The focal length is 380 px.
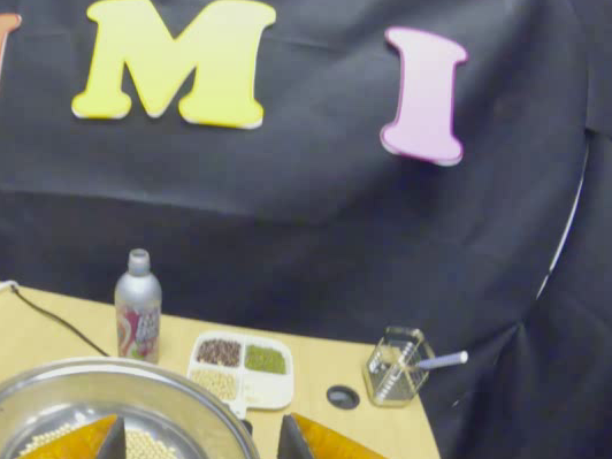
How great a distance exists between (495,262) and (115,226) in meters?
0.805

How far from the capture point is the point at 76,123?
57.4cm

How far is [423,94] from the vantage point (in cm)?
63.6

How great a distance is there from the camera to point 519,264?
0.753 meters

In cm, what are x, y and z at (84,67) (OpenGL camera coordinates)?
(-37.9, 37.0, -54.6)

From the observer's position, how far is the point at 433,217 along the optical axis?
71.4 centimetres

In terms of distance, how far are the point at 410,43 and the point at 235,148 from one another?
41.9 centimetres

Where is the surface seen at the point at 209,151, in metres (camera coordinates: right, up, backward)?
(-0.163, 0.162, -0.634)

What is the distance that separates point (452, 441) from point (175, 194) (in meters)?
1.085

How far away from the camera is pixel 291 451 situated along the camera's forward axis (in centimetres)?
11.5

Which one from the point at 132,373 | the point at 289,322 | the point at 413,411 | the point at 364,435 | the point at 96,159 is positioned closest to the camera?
the point at 132,373

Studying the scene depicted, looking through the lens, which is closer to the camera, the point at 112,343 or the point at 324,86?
the point at 112,343

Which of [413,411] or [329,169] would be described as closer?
[413,411]

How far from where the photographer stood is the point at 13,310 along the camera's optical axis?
507 millimetres

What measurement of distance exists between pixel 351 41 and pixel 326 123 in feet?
0.640

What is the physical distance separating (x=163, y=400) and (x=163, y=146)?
493mm

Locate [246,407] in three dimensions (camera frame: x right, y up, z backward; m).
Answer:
(-0.069, -0.271, -0.441)

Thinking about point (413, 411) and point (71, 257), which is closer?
point (413, 411)

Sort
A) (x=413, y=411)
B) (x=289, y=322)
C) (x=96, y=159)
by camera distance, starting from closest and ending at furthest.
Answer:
(x=413, y=411)
(x=96, y=159)
(x=289, y=322)

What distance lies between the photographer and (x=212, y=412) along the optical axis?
11.65 inches

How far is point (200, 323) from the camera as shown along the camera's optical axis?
2.039 feet

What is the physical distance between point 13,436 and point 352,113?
0.727 meters

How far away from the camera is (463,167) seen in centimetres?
68.5
